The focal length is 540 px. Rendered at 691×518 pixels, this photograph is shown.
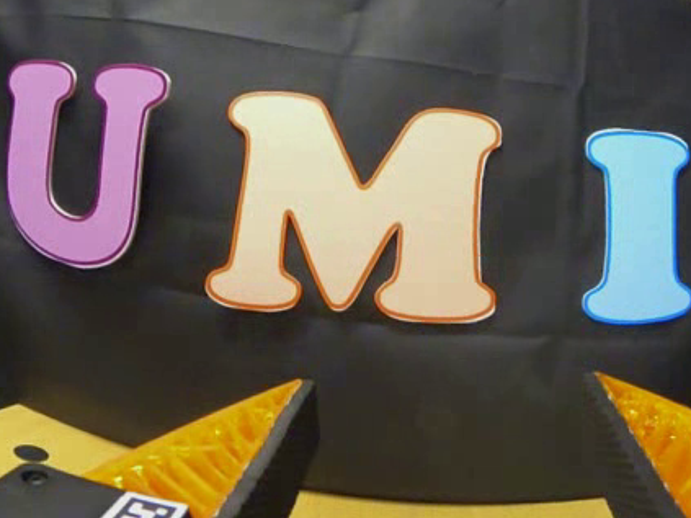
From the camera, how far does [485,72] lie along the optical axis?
2.216 feet

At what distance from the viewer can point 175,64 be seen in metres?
0.662

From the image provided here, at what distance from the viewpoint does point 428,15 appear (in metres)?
0.675

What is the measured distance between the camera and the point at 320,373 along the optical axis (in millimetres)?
694

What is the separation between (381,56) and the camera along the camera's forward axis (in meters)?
0.672

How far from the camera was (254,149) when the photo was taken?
2.191 ft

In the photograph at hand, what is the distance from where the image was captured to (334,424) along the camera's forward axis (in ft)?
2.299

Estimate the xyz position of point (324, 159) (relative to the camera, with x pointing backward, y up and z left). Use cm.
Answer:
(-67.1, 14.5, 2.9)

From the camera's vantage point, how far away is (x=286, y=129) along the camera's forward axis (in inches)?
26.24

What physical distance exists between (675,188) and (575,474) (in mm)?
526

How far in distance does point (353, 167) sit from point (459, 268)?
20.6 cm

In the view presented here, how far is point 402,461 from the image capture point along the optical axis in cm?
70.2

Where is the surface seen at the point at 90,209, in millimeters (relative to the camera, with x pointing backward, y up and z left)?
(-673, 58, 360)

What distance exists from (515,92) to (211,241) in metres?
0.482

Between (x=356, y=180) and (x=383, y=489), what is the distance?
1.661 feet

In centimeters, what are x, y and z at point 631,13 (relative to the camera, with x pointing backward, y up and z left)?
(-66.5, 43.9, -45.7)

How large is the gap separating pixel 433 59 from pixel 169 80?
0.377 meters

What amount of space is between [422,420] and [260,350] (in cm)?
24.1
